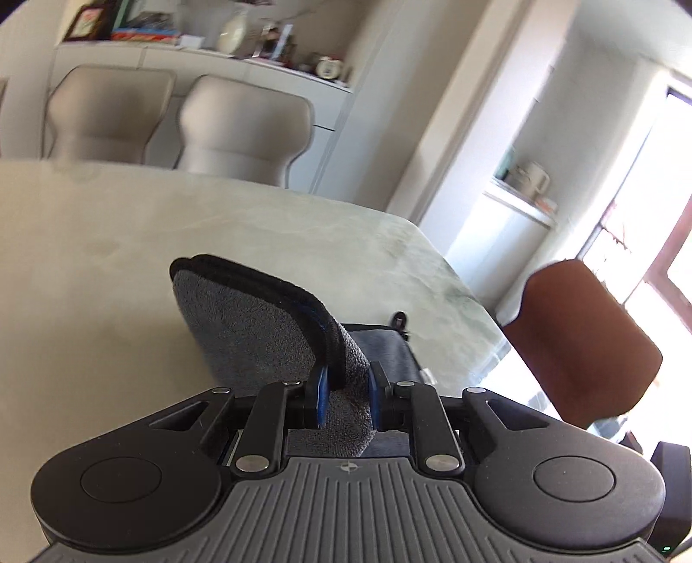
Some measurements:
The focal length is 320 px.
The depth of point (593, 139) minus the depth of the brown chair seen at (588, 342) comes out to 86.8 cm.
Looking at point (336, 182) and point (238, 167), the camera sits closer to point (238, 167).
Point (331, 24) lies at roughly 115.1 cm from the camera.
Point (406, 350) lies at roughly 29.6 cm from the camera.
The camera is separated from point (418, 251) by 52.3 cm.
